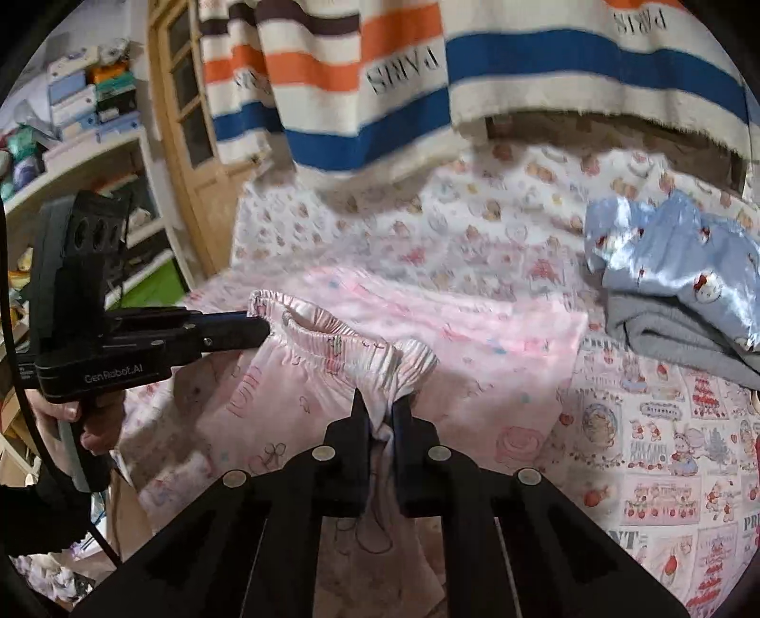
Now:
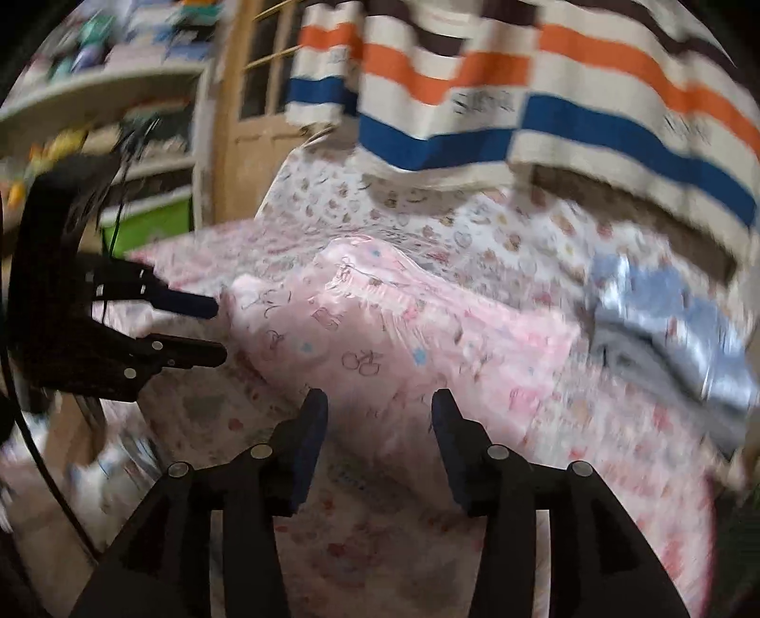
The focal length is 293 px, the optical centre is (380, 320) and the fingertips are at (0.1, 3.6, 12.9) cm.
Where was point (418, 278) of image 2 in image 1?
[385, 299]
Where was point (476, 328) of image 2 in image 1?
[458, 351]
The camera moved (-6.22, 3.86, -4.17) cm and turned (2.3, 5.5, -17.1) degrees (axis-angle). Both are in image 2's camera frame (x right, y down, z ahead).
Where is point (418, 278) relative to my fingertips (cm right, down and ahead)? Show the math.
In image 1: (385, 299)
Lens distortion: small
With the camera's turn undone = (385, 299) rotated by (-2.3, -5.5, 17.1) degrees = (361, 309)
Shift in x = 361 - 418 = -57 px
Pixels from centre = 361 - 380 = -19 px
Depth = (focal length * move right - pixels from centre * move ahead) / shift = (293 * (-6.22) - (-19) * (-4.17)) / (-57) = (-1822.46 - 79.23) / (-57) = -1901.69 / (-57) = 33.4 cm
Right of the camera = (x - centre x) * depth / focal length = (418 - 380) * 33.4 / 293 = 4.3 cm
Down from the camera = (y - centre y) * depth / focal length = (278 - 320) * 33.4 / 293 = -4.8 cm
From the fingertips = (right, down, depth) - fingertips = (4.3, -4.8, 33.4) - (0.1, 3.6, 12.9) = (4.2, -8.4, 20.5) cm
Would the fingertips close on that exact spot? no
